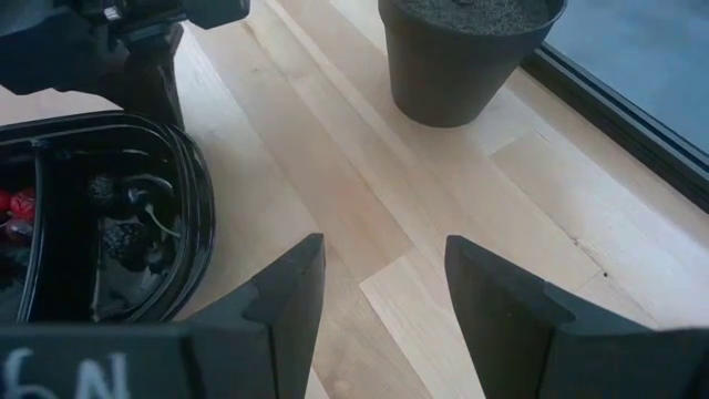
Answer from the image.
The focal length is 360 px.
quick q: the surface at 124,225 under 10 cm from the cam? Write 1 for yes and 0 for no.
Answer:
0
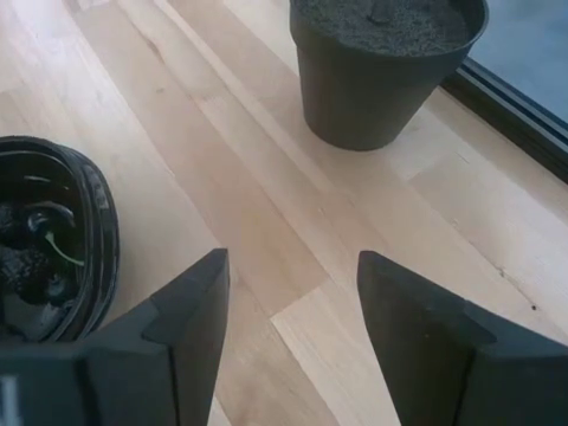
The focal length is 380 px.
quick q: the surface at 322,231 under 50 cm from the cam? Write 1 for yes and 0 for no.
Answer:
1
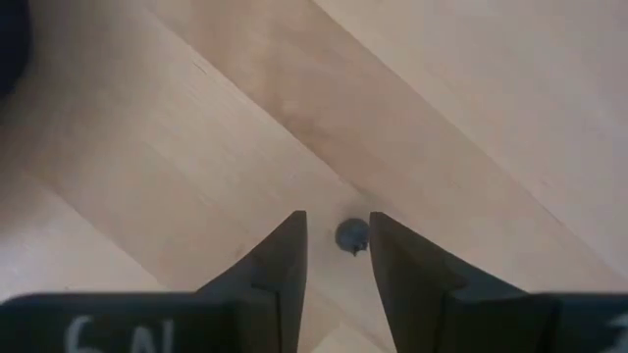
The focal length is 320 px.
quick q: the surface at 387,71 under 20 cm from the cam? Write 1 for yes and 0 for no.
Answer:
1
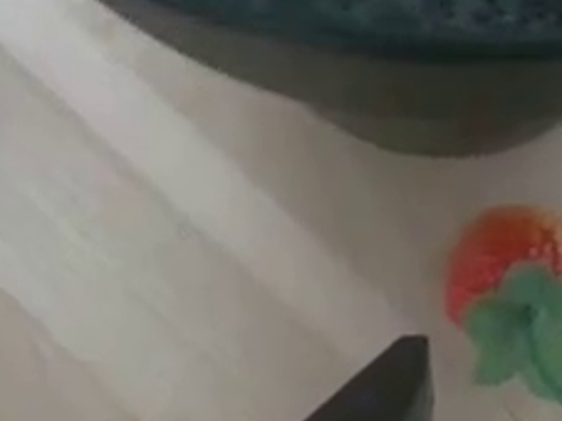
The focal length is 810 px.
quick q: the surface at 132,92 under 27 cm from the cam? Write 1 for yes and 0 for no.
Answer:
1
